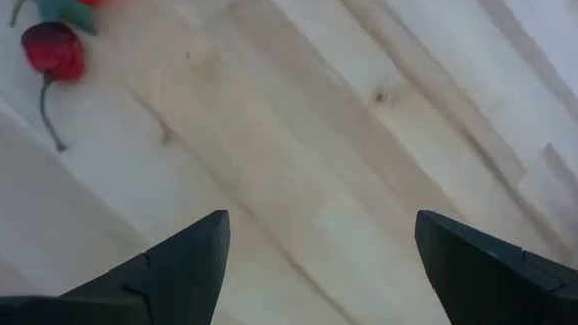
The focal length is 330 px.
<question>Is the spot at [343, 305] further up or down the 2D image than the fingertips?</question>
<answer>Down</answer>
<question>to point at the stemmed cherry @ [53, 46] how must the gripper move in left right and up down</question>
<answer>Left: 4.5 inches; up: 2.2 inches</answer>
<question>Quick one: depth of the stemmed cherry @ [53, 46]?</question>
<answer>About 5.4 inches</answer>
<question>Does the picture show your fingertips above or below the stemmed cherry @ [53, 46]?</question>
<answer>Below</answer>
